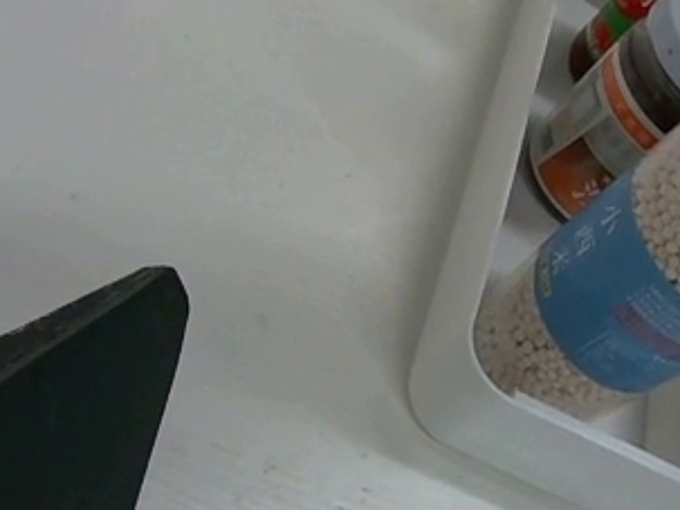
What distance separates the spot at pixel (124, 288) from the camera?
137 mm
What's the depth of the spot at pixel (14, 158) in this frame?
271 mm
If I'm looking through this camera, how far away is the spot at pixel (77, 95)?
290 mm
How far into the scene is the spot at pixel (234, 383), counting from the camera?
264 mm
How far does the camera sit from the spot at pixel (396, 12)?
369 mm
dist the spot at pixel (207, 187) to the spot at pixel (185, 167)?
10 mm
